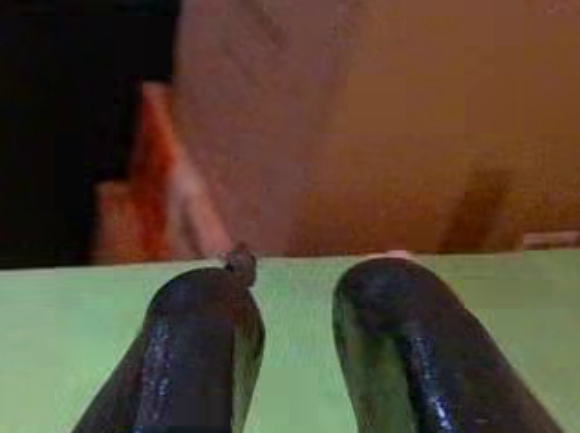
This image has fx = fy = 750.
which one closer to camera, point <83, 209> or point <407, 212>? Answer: Point <407, 212>.
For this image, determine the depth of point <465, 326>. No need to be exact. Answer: Roughly 8 centimetres.
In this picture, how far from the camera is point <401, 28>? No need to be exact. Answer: Roughly 48 centimetres.
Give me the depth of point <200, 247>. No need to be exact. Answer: Roughly 70 centimetres.
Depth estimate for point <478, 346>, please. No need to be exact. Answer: Roughly 8 centimetres.
